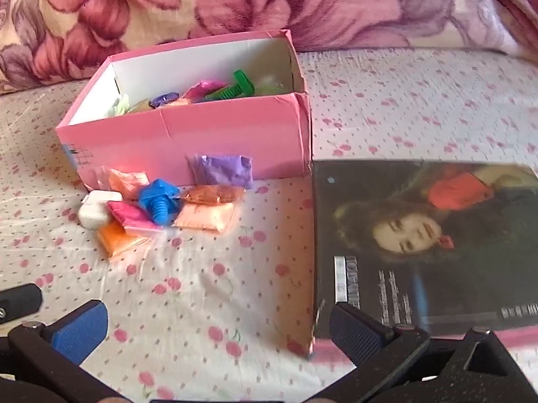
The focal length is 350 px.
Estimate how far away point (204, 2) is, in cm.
53.0
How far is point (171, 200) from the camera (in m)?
0.37
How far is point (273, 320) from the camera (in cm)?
27.2
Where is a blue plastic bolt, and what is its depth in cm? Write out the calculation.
Pixel: (158, 196)
Edges: (147, 212), (177, 188)
Span in pixels = sqrt((177 - 147)^2 + (212 - 188)^2) = 38 px
Actual span: about 4.2 cm
Distance from the camera = focal length * actual span / span in pixels = 350 * 4.2 / 38 = 38.7 cm
